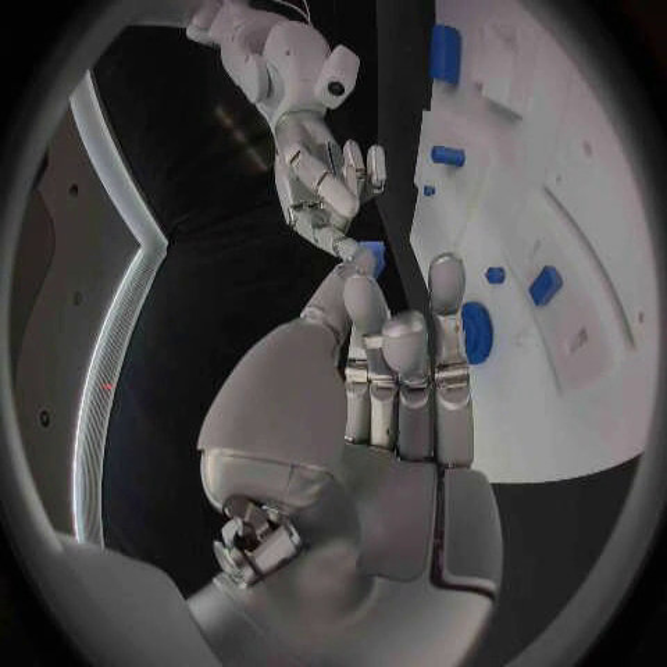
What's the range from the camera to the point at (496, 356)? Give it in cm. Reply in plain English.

The depth of the point at (496, 356) is 15.5 cm.

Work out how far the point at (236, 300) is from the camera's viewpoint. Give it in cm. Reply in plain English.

The point at (236, 300) lies at roughly 78.9 cm from the camera.

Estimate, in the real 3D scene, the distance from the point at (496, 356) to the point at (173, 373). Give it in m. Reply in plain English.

The Euclidean distance from the point at (496, 356) to the point at (173, 373) measures 1.112 m.

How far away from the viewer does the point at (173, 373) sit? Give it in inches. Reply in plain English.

The point at (173, 373) sits 27.3 in from the camera.

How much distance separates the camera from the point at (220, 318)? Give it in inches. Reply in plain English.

In camera coordinates, the point at (220, 318) has a depth of 30.1 in.

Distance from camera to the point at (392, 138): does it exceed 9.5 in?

yes

